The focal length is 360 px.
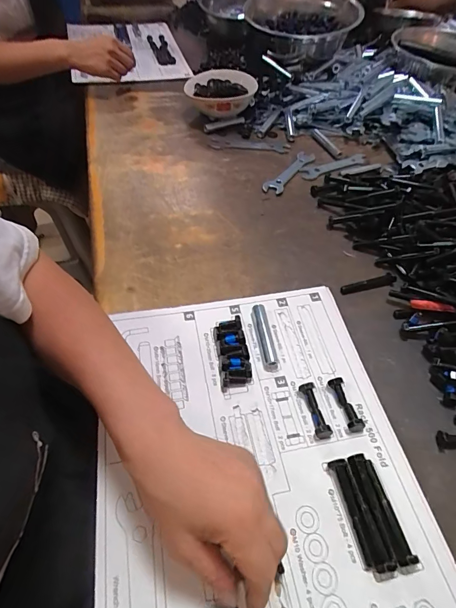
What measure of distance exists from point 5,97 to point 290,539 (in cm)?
104.6

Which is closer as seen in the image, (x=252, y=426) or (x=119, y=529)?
(x=119, y=529)

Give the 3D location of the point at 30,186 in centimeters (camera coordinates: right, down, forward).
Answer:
(-56.7, -33.8, 103.1)

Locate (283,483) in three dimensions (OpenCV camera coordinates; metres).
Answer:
(0.050, 0.161, 0.322)

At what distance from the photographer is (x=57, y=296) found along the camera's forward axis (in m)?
0.316

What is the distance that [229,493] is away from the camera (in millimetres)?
236

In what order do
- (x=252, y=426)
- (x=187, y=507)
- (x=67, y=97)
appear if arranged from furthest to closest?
(x=67, y=97) → (x=252, y=426) → (x=187, y=507)

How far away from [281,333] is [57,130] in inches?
32.25

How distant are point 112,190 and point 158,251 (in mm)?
168

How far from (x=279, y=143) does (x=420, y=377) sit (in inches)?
20.41

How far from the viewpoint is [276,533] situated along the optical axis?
247 millimetres

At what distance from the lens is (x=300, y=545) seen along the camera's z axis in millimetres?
294

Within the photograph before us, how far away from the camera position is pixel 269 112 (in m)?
0.764

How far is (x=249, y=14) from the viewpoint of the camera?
794 millimetres

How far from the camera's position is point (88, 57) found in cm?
73.3

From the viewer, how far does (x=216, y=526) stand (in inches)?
8.92

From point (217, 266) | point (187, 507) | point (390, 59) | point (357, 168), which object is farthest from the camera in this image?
point (390, 59)

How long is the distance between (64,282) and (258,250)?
28.9cm

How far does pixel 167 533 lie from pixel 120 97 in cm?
84.0

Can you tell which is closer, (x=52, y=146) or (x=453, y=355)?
(x=453, y=355)

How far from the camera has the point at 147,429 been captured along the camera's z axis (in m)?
0.260

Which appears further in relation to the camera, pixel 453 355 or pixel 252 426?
pixel 453 355

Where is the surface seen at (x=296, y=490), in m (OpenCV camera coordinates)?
(0.060, 0.166, 0.318)
